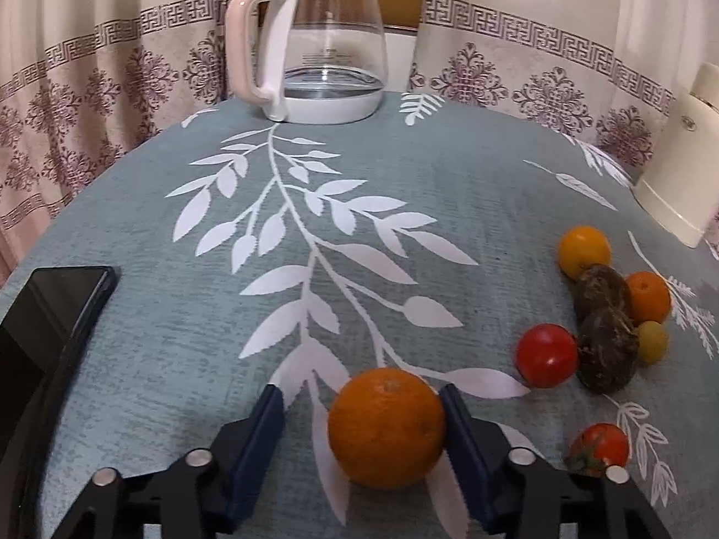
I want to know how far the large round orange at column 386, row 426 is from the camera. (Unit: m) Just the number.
0.091
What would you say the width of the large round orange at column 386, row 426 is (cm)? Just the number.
3.5
